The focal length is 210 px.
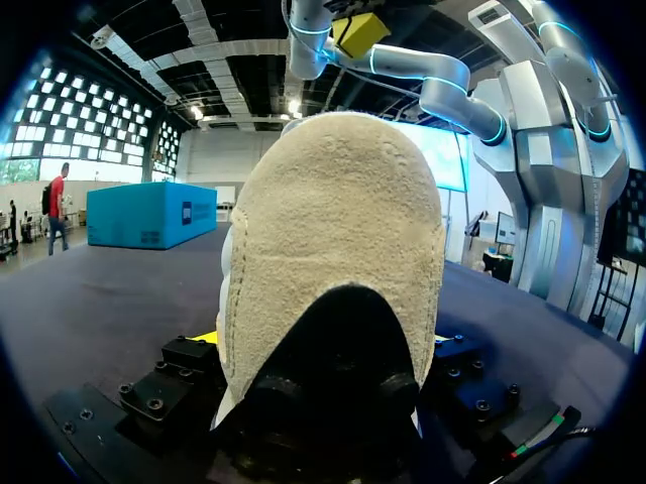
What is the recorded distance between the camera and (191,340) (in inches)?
2.76

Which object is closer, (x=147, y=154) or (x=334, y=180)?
(x=334, y=180)

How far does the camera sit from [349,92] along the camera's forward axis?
4.224m

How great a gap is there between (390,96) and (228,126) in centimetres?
505.0

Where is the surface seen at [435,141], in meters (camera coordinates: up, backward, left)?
(1.075, -1.752, -1.169)

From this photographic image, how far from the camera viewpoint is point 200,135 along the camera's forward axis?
5541 millimetres

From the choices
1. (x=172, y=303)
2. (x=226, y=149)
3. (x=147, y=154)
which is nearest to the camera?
(x=172, y=303)

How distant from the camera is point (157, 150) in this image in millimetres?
4523

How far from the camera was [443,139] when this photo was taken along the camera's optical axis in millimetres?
1727

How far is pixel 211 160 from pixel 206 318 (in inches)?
283.30

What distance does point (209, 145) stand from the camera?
570.6cm

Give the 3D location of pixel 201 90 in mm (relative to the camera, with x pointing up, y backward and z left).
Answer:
(4079, -3759, 3095)

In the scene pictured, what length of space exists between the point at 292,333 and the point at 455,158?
235.9 centimetres

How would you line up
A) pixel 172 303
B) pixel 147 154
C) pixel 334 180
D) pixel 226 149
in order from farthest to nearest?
pixel 226 149 → pixel 147 154 → pixel 172 303 → pixel 334 180

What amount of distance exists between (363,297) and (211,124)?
782.3 cm

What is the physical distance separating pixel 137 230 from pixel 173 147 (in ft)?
24.077

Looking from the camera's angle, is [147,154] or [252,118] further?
[252,118]

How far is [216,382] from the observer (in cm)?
6.1

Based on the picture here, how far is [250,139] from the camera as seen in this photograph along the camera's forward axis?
19.864ft

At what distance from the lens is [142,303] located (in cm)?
15.2

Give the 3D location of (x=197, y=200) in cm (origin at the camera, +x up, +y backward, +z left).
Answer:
(12.7, -50.0, 33.4)

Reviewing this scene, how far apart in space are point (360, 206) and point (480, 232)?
124.54 inches
